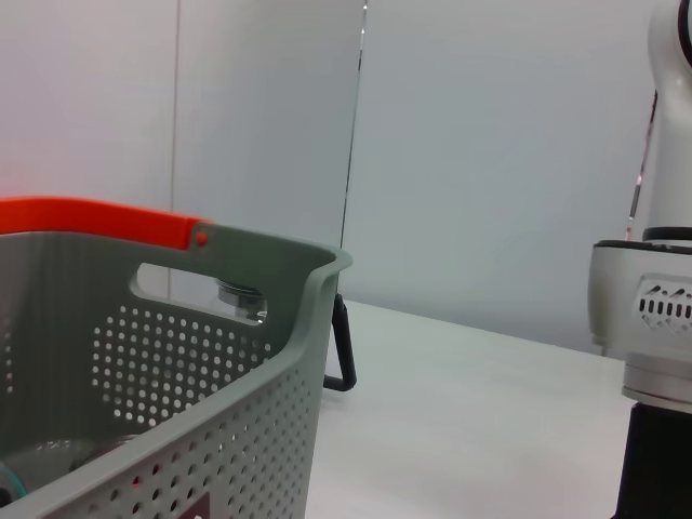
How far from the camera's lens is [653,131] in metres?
0.842

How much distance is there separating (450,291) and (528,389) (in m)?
0.264

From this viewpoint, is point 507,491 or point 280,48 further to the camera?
point 280,48

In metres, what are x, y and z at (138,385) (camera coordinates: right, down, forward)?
(-0.146, 0.089, 0.484)

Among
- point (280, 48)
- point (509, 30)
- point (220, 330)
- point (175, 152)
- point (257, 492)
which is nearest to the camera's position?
point (257, 492)

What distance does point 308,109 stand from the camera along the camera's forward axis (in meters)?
0.838

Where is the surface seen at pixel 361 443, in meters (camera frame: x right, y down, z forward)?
(0.020, 0.155, 0.566)

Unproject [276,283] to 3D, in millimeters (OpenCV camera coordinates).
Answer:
(-41, 13, 429)

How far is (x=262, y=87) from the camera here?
732 mm

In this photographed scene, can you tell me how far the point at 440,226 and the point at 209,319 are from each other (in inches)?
21.86

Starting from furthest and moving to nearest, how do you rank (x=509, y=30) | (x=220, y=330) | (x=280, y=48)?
(x=509, y=30) → (x=280, y=48) → (x=220, y=330)

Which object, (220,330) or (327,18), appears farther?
(327,18)

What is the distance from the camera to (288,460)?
0.356 metres

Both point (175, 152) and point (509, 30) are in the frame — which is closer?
point (175, 152)

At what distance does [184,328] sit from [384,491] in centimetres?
19.3

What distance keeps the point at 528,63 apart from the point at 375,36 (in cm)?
21.2

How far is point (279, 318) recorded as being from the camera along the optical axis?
0.432 metres

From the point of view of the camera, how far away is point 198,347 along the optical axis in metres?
0.462

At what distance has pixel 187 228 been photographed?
17.86 inches

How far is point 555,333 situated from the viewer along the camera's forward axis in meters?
0.927

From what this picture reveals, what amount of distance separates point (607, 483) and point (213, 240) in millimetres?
374

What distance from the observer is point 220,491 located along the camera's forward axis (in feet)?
0.940

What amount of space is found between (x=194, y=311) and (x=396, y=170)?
21.82 inches
